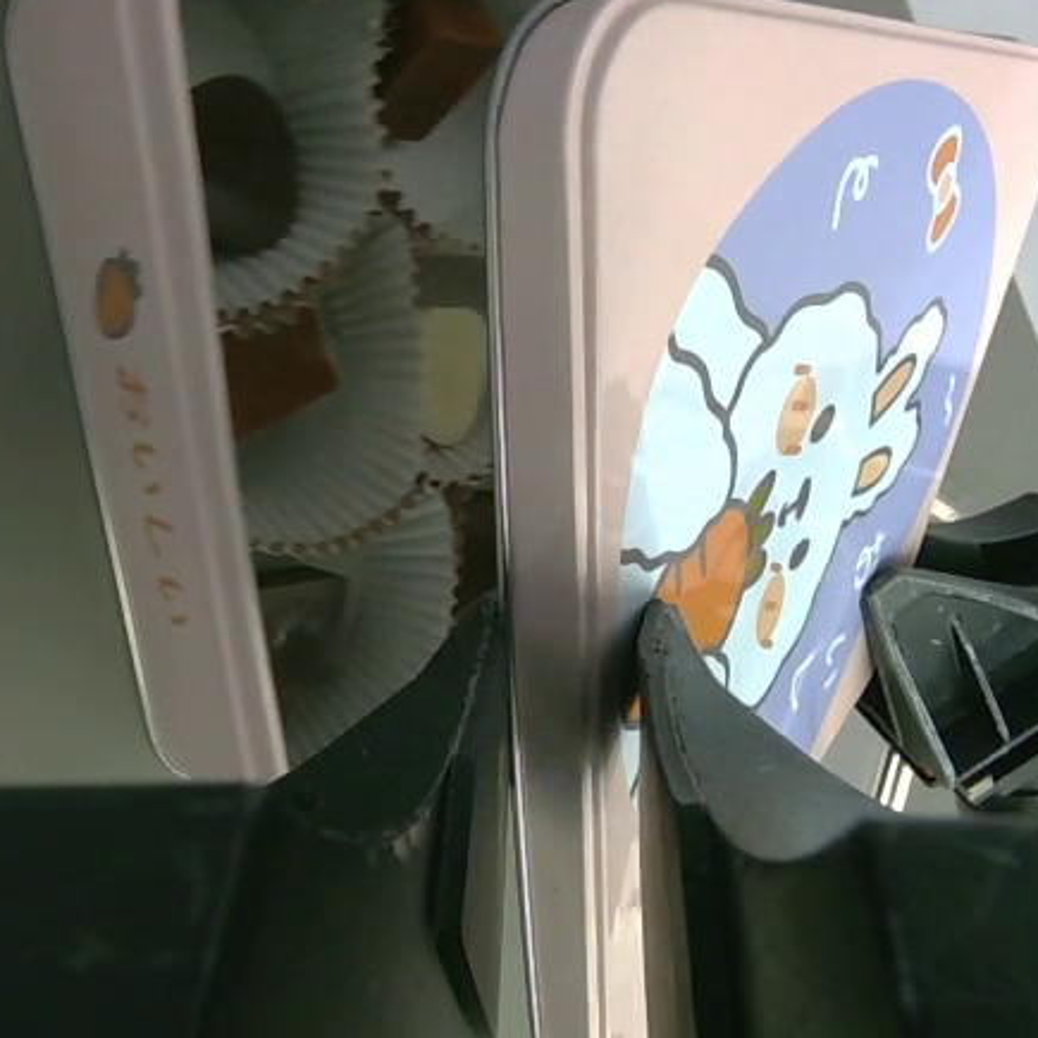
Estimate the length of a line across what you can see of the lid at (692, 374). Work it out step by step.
Physical size ≈ 14.1 cm
Opposite edges: (525, 906), (809, 7)
Size in the image = sqrt((809 - 525)^2 + (906 - 7)^2) = 943 px
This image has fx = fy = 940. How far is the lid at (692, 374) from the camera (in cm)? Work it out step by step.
Distance from the camera = focal length * physical size / size in the image = 940 * 14.1 / 943 = 14.1 cm
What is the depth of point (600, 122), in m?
0.100
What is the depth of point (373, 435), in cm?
21.1
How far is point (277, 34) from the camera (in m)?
0.177
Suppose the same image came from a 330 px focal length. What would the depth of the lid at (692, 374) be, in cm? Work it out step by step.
Distance from the camera = focal length * physical size / size in the image = 330 * 14.1 / 943 = 4.9 cm
